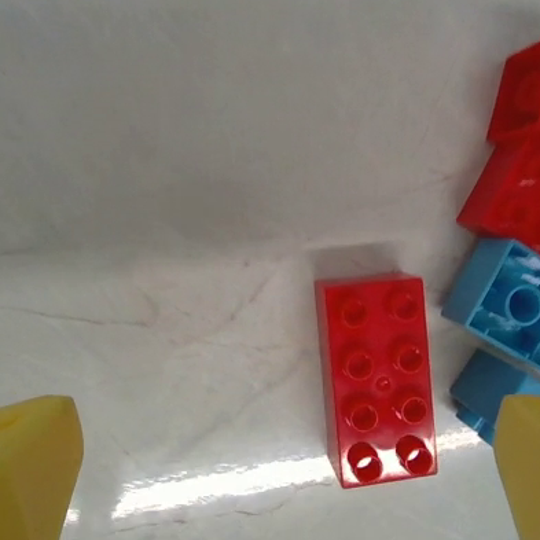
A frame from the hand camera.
Operator: Along its longest axis, how long is the long red brick at (377, 377)? Tell me briefly.
Robot: Measured end to end, the long red brick at (377, 377) is approximately 6.4 centimeters.
Operator: How about the long red brick at (377, 377), does it exceed 2 centimeters across? Reply YES or NO.
Robot: YES
Operator: distance camera the long red brick at (377, 377)
Tell me briefly.
Robot: The estimated depth of the long red brick at (377, 377) from the camera is 16.7 centimeters.
